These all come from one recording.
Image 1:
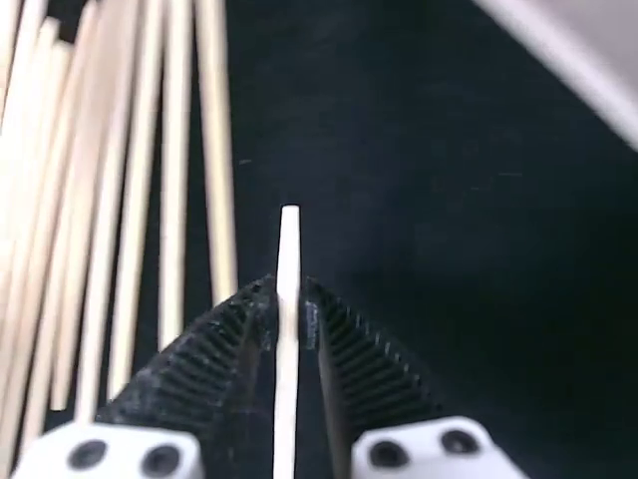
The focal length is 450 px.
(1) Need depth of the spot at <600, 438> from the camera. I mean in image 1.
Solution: 6.9 inches.
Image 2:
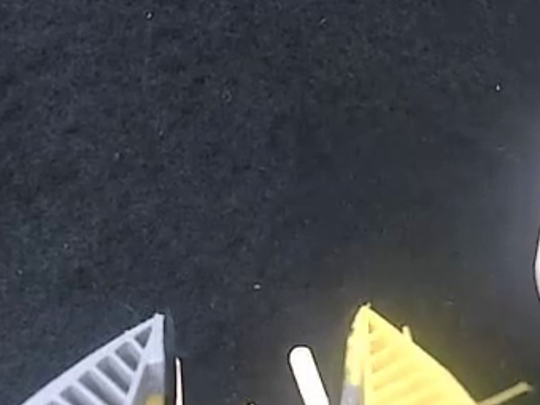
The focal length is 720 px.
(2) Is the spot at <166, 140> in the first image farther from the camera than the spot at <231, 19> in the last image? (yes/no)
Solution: No.
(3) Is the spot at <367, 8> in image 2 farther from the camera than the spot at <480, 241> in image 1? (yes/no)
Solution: Yes.
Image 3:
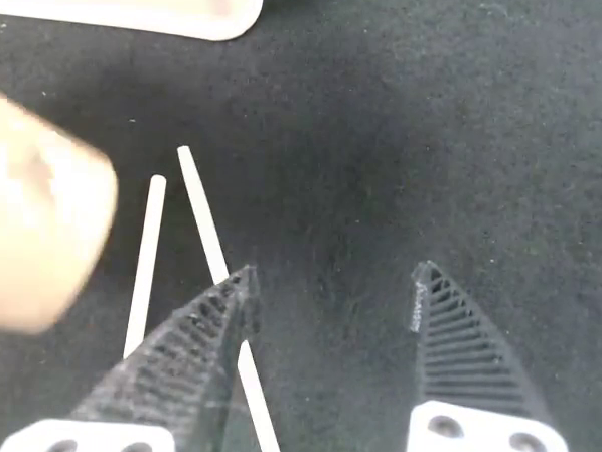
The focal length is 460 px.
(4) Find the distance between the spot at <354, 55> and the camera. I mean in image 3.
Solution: 7.3 inches.
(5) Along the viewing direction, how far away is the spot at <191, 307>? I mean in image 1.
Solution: 6.5 inches.
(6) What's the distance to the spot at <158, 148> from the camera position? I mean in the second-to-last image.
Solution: 7.1 inches.
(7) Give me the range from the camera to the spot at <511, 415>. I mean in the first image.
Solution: 6.8 inches.
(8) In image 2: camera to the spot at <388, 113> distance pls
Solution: 8.0 inches.
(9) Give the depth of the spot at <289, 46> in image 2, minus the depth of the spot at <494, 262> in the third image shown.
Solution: 1.1 inches.
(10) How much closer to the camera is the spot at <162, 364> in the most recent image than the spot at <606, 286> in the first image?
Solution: 2.7 inches.
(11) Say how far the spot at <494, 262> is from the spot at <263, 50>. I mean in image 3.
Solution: 4.8 inches.
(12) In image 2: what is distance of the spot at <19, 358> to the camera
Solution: 6.2 inches.
